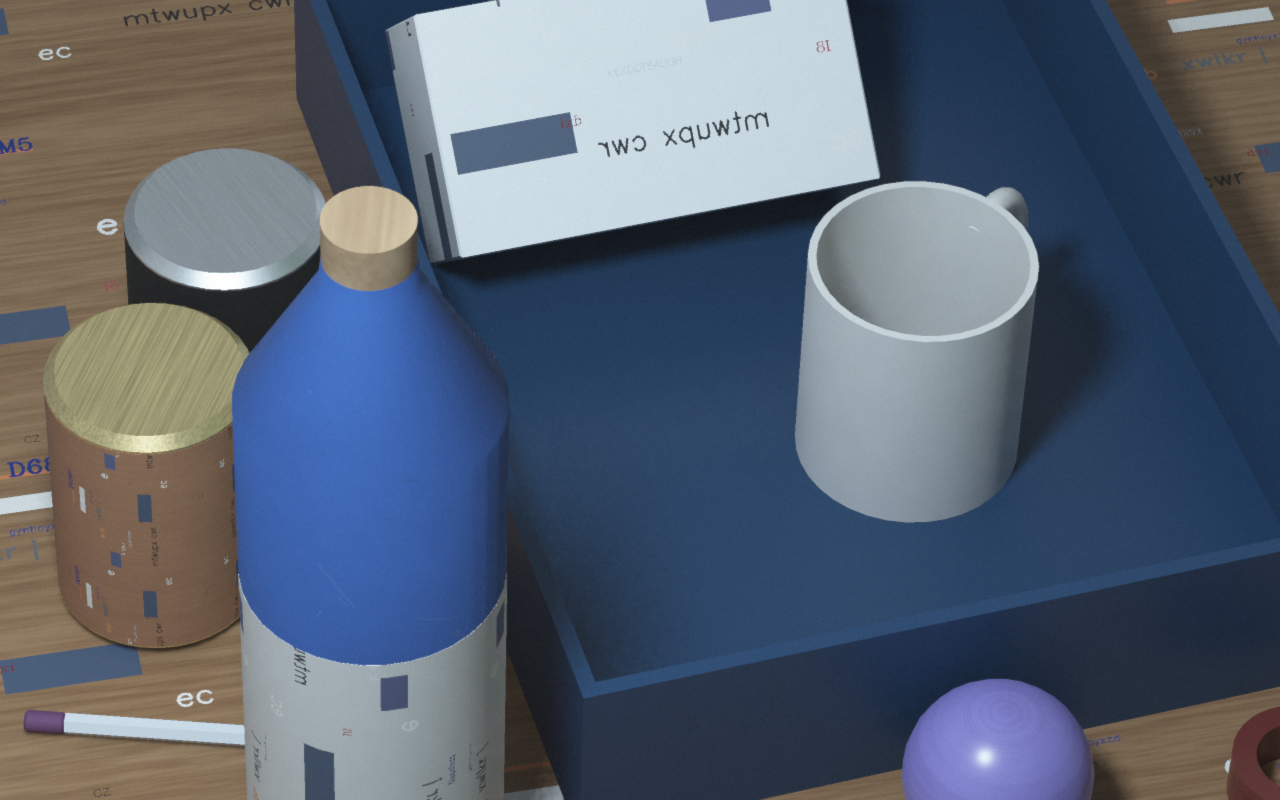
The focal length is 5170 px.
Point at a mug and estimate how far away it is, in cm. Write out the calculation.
Location: (915, 392)
Edge pixels: (902, 521), (929, 182)
Apparent size = sqrt((929 - 902)^2 + (521 - 182)^2) = 340 px
Physical size: about 12.6 cm
Distance = focal length * physical size / apparent size = 5170 * 12.6 / 340 = 191.6 cm
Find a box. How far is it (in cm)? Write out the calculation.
Location: (622, 113)
Edge pixels: (407, 143), (857, 57)
Apparent size = sqrt((857 - 407)^2 + (143 - 57)^2) = 458 px
Physical size: about 17.6 cm
Distance = focal length * physical size / apparent size = 5170 * 17.6 / 458 = 198.7 cm
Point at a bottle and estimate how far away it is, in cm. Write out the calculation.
Location: (372, 529)
Edge pixels: (235, 492), (507, 492)
Apparent size = 507 - 235 = 272 px
Physical size: about 8.6 cm
Distance = focal length * physical size / apparent size = 5170 * 8.6 / 272 = 163.5 cm
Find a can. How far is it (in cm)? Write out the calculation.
Location: (145, 473)
Edge pixels: (136, 646), (148, 303)
Apparent size = sqrt((148 - 136)^2 + (646 - 303)^2) = 343 px
Physical size: about 12.6 cm
Distance = focal length * physical size / apparent size = 5170 * 12.6 / 343 = 189.9 cm
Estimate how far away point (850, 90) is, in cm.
198.7
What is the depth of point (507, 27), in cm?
195.7
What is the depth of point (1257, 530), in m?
1.93
